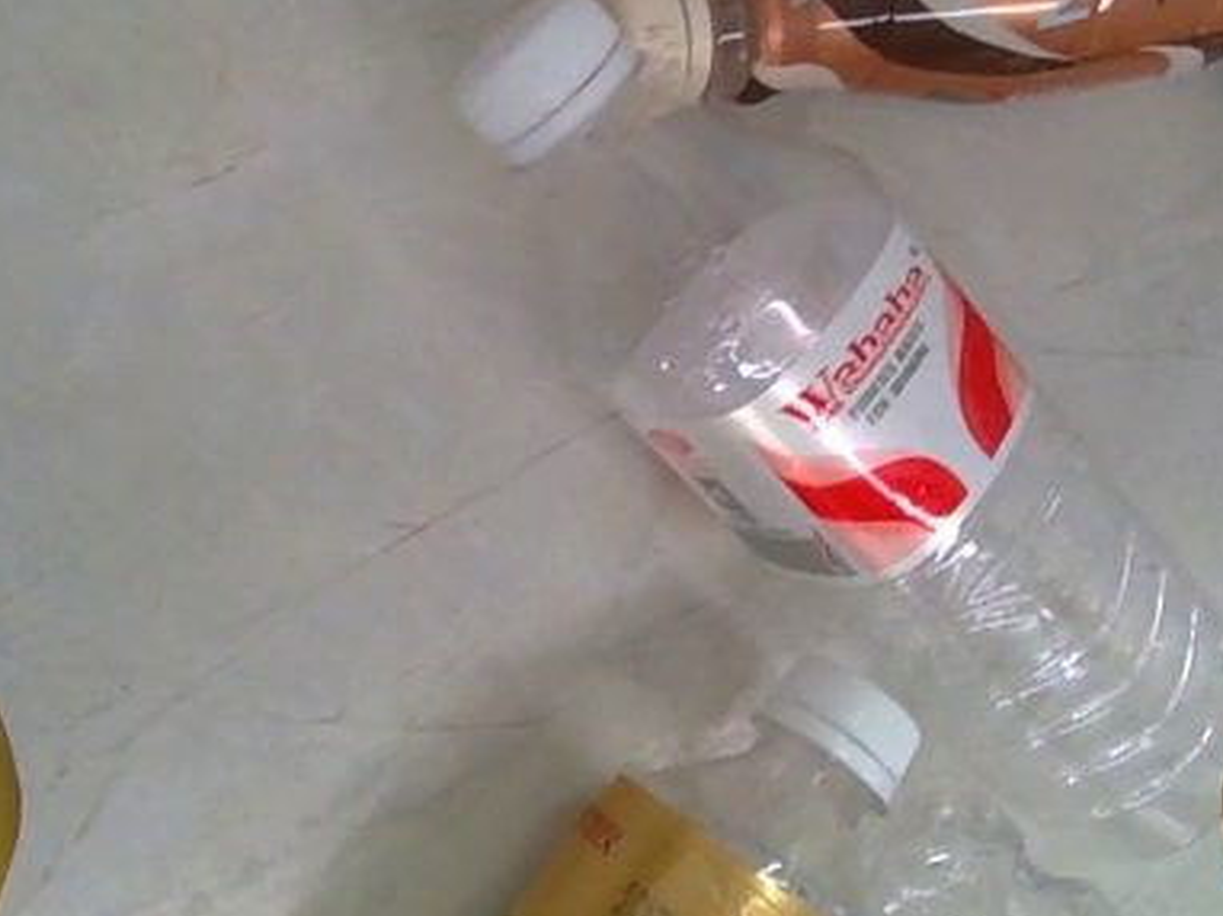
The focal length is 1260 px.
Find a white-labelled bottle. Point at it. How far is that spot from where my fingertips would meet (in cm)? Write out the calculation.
Where the fingertips would meet: pixel (620, 755), depth ≈ 9.3 cm
White-labelled bottle: pixel (750, 305), depth ≈ 23.4 cm
Ahead = object depth - fingertip depth = 23.4 - 9.3 = 14.1 cm
Right of the fingertips ≈ 2.5 cm
Down from the fingertips ≈ -3.0 cm
Total distance = √(ahead² + right² + down²) = √(14.1² + 2.5² + (-3.0)²) = 14.6 cm
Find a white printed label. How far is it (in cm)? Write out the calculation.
Pixel: (859, 466)
Edges: (732, 525), (993, 335)
Apparent size = √((993 - 732)² + (525 - 335)²) = 323 px
True size ≈ 6.4 cm
Distance from the camera = focal length × true size / apparent size = 1260 × 6.4 / 323 = 25.0 cm
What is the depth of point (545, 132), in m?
0.221
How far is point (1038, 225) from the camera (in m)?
0.329
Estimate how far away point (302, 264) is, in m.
0.244
